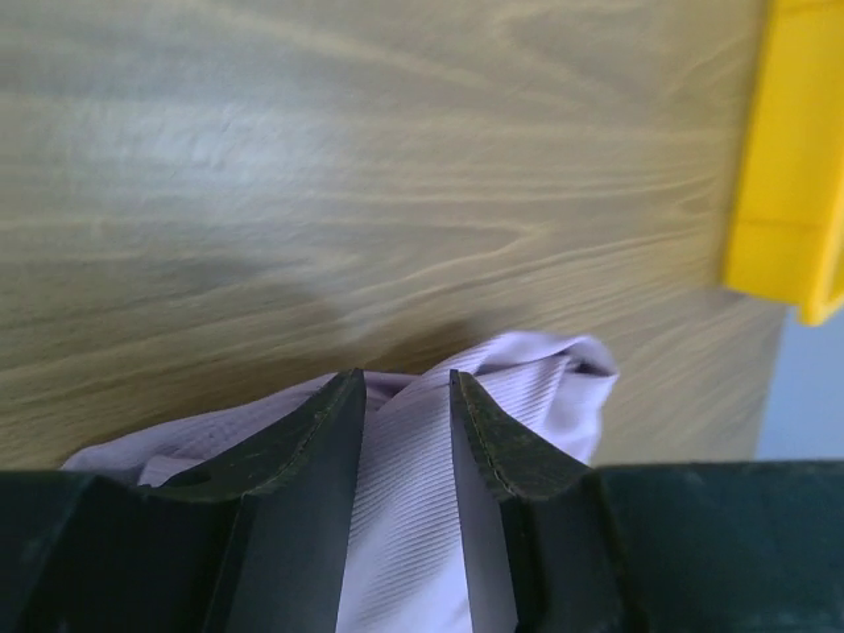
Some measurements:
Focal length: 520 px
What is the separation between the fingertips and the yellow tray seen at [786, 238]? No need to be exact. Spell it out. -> Twelve inches
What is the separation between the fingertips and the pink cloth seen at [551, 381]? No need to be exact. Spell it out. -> Three inches
